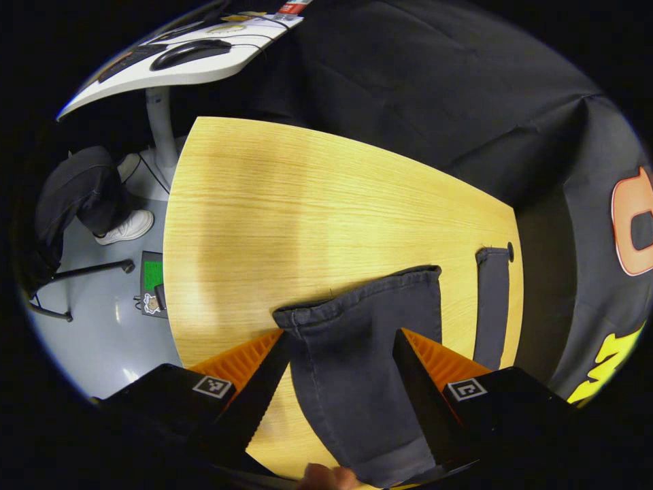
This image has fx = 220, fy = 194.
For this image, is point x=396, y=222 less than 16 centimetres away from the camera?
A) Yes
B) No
B) No
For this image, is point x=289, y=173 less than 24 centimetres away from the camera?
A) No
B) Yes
B) Yes
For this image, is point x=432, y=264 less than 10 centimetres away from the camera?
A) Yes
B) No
B) No
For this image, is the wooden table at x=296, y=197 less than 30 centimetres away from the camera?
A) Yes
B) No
A) Yes
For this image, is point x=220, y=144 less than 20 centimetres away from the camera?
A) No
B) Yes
B) Yes
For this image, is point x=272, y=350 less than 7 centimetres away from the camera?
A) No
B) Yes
A) No
